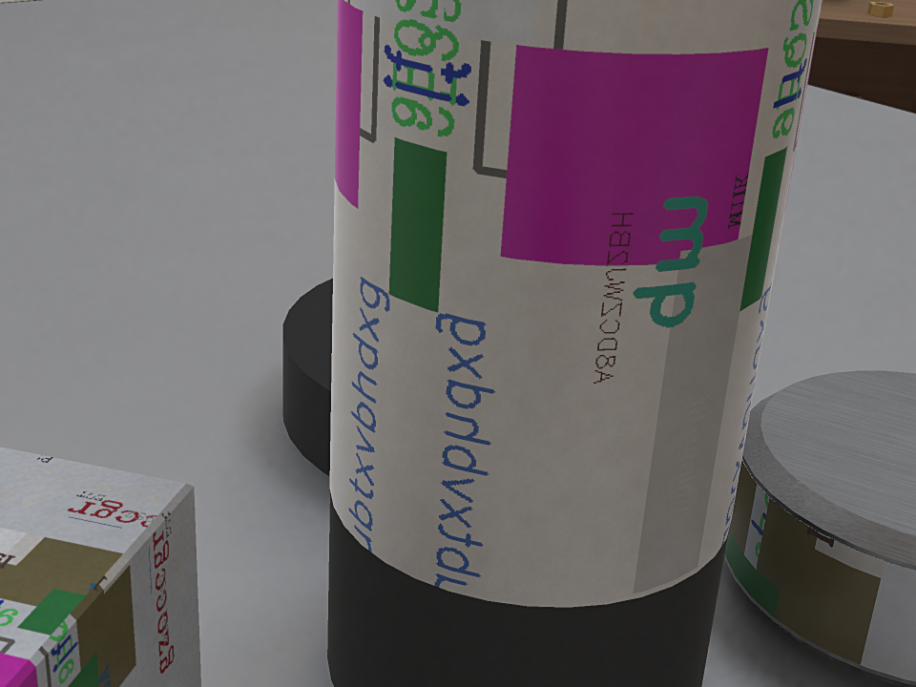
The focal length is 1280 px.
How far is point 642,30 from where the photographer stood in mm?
170

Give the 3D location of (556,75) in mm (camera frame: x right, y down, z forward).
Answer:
(13, -36, 173)

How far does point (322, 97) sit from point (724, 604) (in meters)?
0.433

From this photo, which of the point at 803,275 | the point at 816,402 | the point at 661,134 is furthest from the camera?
the point at 803,275

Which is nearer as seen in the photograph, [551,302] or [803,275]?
[551,302]

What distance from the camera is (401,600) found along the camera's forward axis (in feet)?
0.719

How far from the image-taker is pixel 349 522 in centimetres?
22.6

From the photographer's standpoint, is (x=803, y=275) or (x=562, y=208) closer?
(x=562, y=208)

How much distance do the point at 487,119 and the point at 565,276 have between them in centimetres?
2.5

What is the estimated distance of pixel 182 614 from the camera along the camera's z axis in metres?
0.184

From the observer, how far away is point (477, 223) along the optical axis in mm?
185

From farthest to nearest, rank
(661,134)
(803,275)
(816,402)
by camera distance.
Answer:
(803,275) > (816,402) > (661,134)

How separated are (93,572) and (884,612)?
0.158m

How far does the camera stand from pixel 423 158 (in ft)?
0.609

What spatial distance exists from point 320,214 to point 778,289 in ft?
0.572

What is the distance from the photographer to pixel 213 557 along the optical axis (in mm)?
285

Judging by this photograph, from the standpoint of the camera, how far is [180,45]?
2.427 feet

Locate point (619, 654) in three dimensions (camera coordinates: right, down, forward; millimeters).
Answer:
(28, 53, 218)

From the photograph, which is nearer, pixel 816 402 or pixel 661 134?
pixel 661 134

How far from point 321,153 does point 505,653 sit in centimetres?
38.2

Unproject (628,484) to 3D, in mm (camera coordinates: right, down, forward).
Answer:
(27, 22, 202)

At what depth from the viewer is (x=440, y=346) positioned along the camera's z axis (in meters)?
0.195
